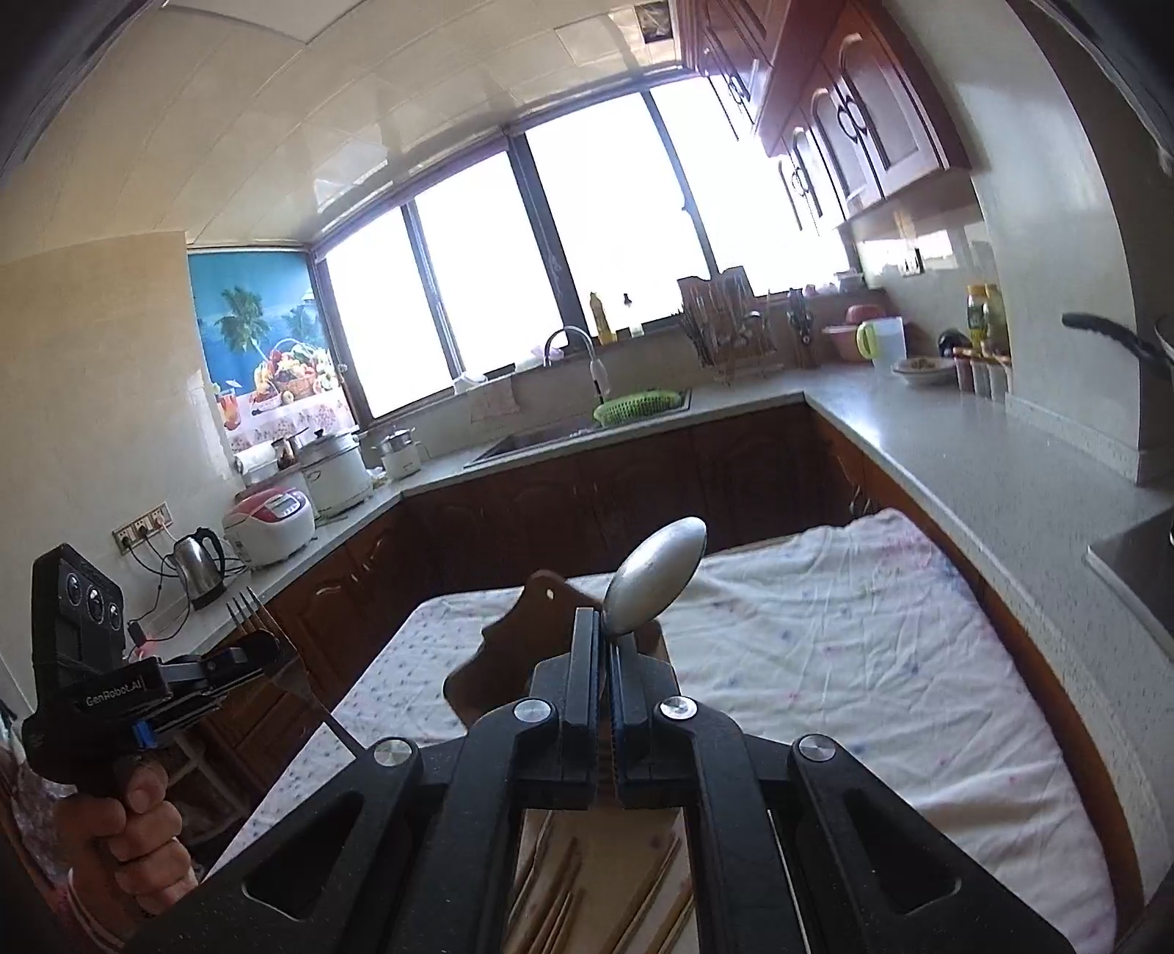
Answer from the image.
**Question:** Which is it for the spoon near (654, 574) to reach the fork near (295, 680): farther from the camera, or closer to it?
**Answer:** farther

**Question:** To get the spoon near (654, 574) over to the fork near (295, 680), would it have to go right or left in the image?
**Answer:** left

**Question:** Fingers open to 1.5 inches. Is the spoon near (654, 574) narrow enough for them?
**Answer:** yep

